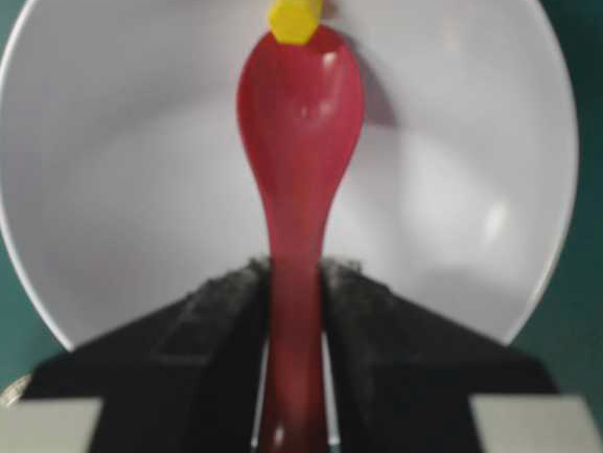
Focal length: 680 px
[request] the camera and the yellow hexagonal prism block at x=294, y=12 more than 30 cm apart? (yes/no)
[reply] No
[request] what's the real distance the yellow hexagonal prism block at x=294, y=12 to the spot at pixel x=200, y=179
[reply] I'd say 7.3 cm.
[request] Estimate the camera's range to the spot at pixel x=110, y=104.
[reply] Its depth is about 22.1 cm.
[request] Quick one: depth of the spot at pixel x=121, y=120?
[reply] About 22.6 cm.
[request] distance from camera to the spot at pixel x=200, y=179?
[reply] 23.7 cm or so.
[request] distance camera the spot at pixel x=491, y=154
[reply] It's about 19.9 cm away.
